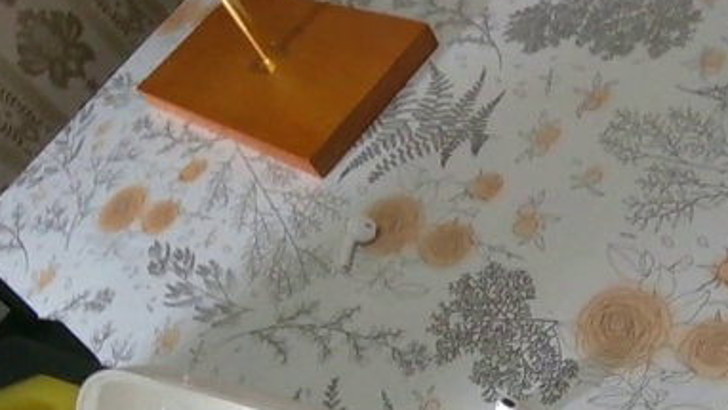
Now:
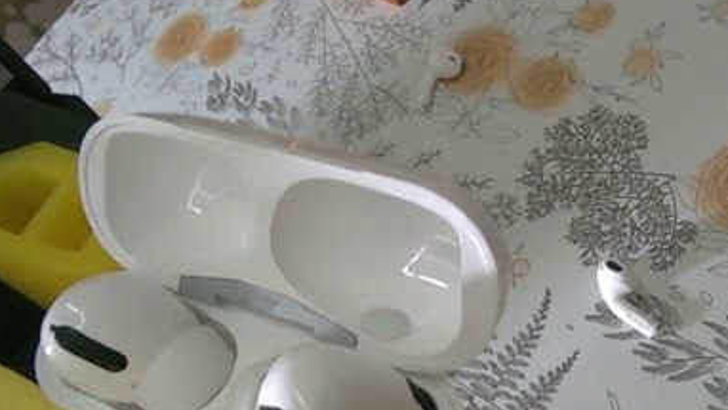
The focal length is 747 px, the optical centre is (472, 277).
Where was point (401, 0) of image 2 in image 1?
[322, 174]
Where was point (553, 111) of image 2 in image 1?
[455, 268]
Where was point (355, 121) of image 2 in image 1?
[284, 281]
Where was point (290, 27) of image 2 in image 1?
[224, 198]
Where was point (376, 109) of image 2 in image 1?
[303, 270]
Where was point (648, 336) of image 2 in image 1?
out of view
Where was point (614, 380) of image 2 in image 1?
out of view
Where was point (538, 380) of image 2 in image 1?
out of view
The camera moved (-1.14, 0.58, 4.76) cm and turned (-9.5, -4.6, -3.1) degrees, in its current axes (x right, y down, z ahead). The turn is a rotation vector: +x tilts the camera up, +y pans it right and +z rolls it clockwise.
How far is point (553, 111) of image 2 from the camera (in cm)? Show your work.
Match in image 1: (455, 268)
Lens distortion: small
Corrected for the turn = (455, 268) rotated by (9.5, 4.6, 3.1) degrees = (519, 143)
Disparity in x = 519 - 553 = -34 px
Pixels from centre = 519 - 472 = 47 px
Depth = (focal length × move right - pixels from centre × move ahead) / disparity = (747 × (-1.14) - 47 × 4.76) / (-34) = (-851.58 - 223.72) / (-34) = -1075.3 / (-34) = 31.6 cm
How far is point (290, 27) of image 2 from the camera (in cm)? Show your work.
Match in image 1: (224, 198)
Lens distortion: small
Corrected for the turn = (224, 198) rotated by (9.5, 4.6, 3.1) degrees = (290, 61)
Disparity in y = 61 - 27 = 34 px
Pixels from centre = 61 - 277 = -216 px
Depth = (focal length × move down - pixels from centre × move ahead) / disparity = (747 × 0.58 - (-216) × 4.76) / 34 = (433.26 - (-1028.16)) / 34 = 1461.42 / 34 = 43.0 cm
